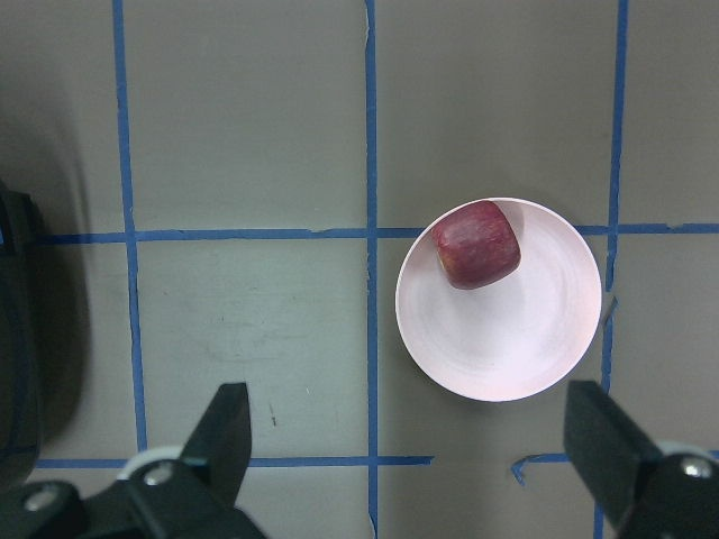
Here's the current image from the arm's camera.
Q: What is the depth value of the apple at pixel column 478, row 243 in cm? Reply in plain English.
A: The range from the camera to the apple at pixel column 478, row 243 is 44.5 cm.
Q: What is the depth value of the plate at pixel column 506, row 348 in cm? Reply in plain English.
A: The range from the camera to the plate at pixel column 506, row 348 is 52.8 cm.
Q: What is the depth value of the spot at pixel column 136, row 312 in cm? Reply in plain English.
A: The range from the camera to the spot at pixel column 136, row 312 is 52.7 cm.
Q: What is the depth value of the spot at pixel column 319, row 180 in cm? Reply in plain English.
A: The range from the camera to the spot at pixel column 319, row 180 is 51.5 cm.
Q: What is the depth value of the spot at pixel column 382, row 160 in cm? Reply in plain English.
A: The range from the camera to the spot at pixel column 382, row 160 is 51.3 cm.
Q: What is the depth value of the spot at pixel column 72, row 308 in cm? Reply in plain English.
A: The range from the camera to the spot at pixel column 72, row 308 is 52.6 cm.
